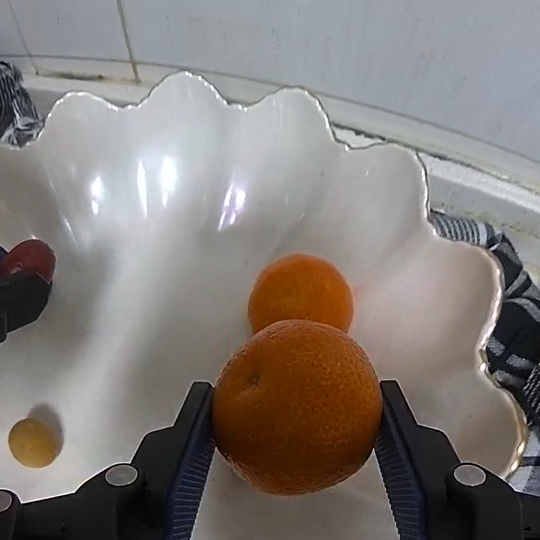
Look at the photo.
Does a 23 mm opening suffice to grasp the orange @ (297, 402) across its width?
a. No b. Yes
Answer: a
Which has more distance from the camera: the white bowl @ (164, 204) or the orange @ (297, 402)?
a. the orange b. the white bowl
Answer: b
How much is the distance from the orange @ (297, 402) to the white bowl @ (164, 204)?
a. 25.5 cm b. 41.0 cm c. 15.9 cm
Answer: c
